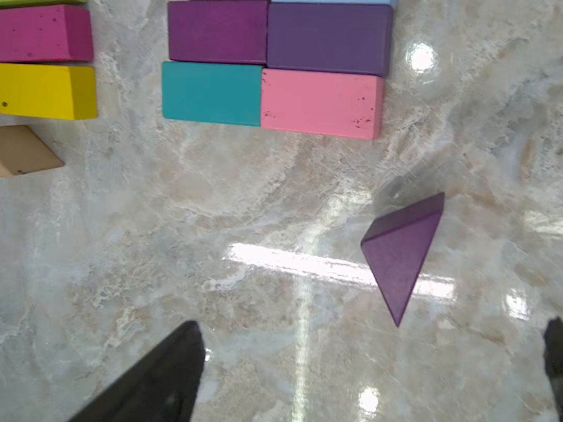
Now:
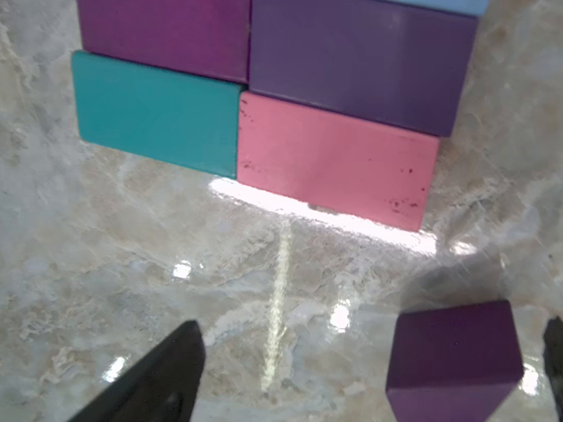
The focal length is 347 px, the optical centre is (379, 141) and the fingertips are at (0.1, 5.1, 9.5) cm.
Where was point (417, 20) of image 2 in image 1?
[355, 11]
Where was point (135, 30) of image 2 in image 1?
[202, 42]
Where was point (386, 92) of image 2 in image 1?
[345, 54]
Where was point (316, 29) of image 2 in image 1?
[303, 25]
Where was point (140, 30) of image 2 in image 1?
[205, 42]
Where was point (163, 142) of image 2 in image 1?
[215, 109]
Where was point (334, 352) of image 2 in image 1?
[333, 264]
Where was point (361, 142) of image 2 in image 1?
[333, 86]
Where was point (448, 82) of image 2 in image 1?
[377, 42]
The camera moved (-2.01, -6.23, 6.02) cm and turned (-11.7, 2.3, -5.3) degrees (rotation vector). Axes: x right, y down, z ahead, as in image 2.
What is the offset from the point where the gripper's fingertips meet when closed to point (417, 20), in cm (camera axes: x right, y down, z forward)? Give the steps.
Same point in image 1: (355, 11)
Lens distortion: small, but non-square pixels can throw off triangulation
Estimated depth ≈ 9.0 cm
Right of the camera ≈ 1.0 cm
Down from the camera ≈ -2.9 cm
Offset = (right, down, depth) − fingertips = (1.0, -2.9, 9.0) − (0.1, 5.1, 9.5) = (0.9, -8.0, -0.5) cm
Would closing now pinch that exact spot? no
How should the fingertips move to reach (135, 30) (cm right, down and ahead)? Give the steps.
Same point in image 1: (202, 42)
Lens distortion: small
Corrected for the turn = (202, 42) rotated by (11.7, -2.3, 5.3) degrees = (181, -63)
Disparity in y = -63 − 30 = -93 px
Pixels from centre = -63 − 141 = -204 px
Depth = (focal length × move down − pixels from centre × move ahead) / disparity = (347 × (-6.23) − (-204) × 6.02) / (-93) = (-2161.81 − (-1228.08)) / (-93) = -933.73 / (-93) = 10.0 cm
Right of the camera ≈ -7.0 cm
Down from the camera ≈ -3.0 cm
Offset = (right, down, depth) − fingertips = (-7.0, -3.0, 10.0) − (0.1, 5.1, 9.5) = (-7.1, -8.1, 0.5) cm
Would closing now pinch that exact spot? no
